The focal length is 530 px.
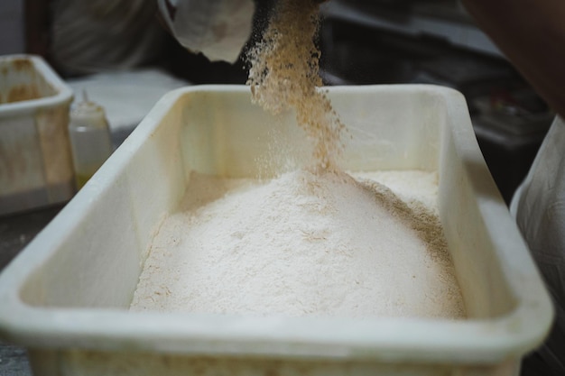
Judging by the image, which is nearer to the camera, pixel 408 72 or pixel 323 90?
pixel 323 90

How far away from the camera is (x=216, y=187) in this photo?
100 centimetres

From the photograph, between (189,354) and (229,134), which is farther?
(229,134)

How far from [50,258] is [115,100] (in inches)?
64.7

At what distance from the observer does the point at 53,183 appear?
1.22m

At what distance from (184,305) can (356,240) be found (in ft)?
0.81

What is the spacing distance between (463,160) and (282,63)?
0.34 meters

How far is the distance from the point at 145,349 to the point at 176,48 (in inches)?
93.4

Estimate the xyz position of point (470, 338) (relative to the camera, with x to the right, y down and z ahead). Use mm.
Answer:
(136, 109, 379)

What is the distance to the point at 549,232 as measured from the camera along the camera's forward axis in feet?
2.67

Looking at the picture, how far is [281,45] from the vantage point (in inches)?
33.7

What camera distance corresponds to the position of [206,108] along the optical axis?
1.02 m

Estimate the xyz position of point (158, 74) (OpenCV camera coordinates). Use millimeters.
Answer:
(-579, -530, 2451)

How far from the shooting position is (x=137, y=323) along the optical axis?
0.40m

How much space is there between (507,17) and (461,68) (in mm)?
1856

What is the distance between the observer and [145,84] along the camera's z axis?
2287mm

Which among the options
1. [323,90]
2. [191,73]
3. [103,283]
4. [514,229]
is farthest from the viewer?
[191,73]

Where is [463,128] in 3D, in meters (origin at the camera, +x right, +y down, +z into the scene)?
(0.27, -0.09, 0.79)

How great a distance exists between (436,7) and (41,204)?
1716 millimetres

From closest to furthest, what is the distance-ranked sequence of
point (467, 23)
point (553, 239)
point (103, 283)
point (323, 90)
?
point (103, 283), point (553, 239), point (323, 90), point (467, 23)

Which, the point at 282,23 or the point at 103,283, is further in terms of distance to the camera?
the point at 282,23

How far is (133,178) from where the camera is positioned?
28.1 inches

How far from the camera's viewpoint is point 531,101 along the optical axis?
6.60ft
